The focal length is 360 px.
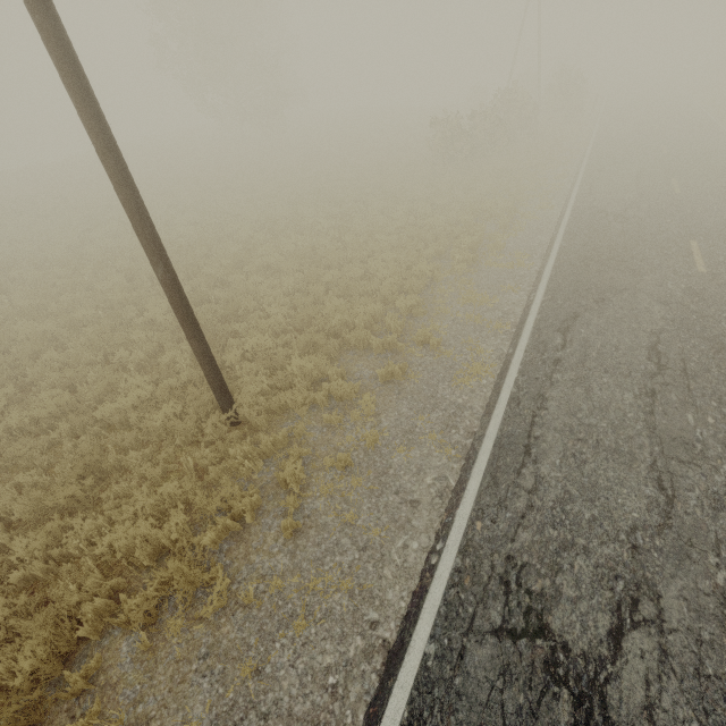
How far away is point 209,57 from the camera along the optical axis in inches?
1107

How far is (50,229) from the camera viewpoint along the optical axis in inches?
709

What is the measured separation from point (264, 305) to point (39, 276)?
365 inches

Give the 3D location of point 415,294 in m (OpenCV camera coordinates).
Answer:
(1.52, -1.98, 10.49)

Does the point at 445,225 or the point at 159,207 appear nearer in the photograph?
the point at 445,225

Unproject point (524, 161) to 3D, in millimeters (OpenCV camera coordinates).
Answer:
(9498, -11830, 21328)

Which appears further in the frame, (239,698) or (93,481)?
(93,481)

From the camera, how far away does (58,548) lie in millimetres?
5719

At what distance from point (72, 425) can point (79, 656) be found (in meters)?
4.50

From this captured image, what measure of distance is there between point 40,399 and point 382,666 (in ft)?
29.3

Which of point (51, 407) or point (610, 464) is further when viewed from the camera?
point (51, 407)

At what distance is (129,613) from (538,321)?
9.18 m

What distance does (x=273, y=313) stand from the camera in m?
10.3

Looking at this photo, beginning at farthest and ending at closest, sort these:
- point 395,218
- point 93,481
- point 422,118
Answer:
point 422,118
point 395,218
point 93,481

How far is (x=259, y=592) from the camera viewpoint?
482 cm

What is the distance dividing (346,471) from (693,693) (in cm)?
459

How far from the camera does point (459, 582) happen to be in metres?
4.56

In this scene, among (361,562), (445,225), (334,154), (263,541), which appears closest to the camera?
(361,562)

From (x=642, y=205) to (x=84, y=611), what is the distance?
62.8 feet

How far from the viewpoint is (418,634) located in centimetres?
420

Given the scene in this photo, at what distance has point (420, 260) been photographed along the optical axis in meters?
11.7
